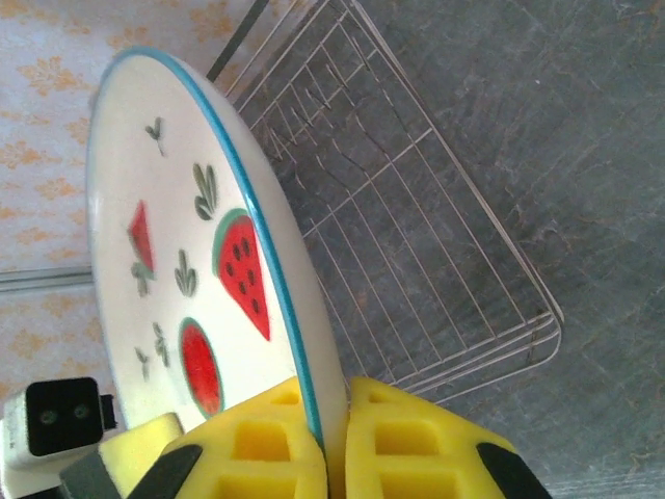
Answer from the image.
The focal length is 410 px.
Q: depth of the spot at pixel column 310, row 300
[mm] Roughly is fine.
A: The spot at pixel column 310, row 300 sits about 69 millimetres away.
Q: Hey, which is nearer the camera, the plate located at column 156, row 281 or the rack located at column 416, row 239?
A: That's the plate.
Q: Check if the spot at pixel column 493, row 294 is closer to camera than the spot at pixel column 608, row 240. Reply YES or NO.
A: NO.
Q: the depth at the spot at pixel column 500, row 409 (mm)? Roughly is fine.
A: Roughly 382 millimetres from the viewpoint.
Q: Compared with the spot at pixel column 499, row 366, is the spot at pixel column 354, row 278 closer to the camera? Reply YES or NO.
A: NO.
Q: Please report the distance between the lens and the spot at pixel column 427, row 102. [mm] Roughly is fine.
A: Somewhere near 411 millimetres.
